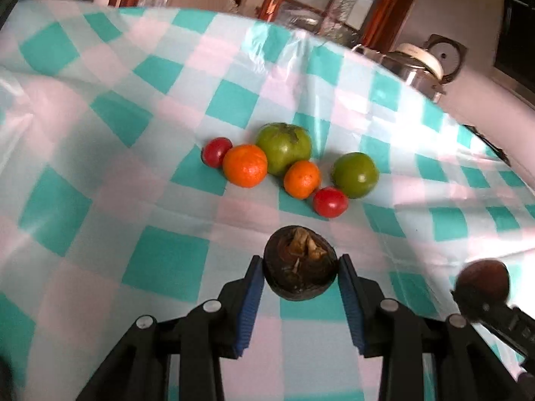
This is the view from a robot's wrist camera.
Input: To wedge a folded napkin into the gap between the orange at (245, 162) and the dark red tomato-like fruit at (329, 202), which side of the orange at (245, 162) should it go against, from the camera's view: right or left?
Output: right
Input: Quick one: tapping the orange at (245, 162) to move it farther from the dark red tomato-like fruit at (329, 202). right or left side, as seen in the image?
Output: right
